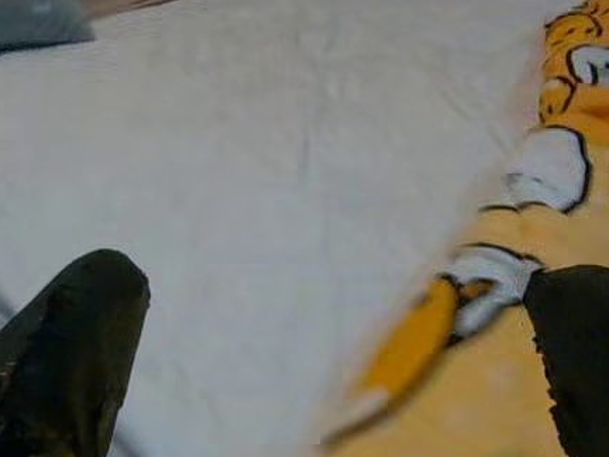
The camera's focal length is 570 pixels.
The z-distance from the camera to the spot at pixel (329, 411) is 0.310 m.
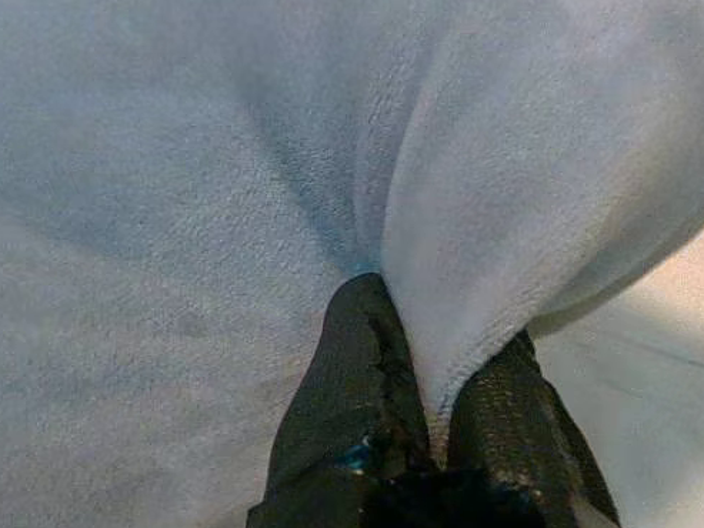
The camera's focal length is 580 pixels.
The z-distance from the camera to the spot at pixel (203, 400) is 0.095 m.
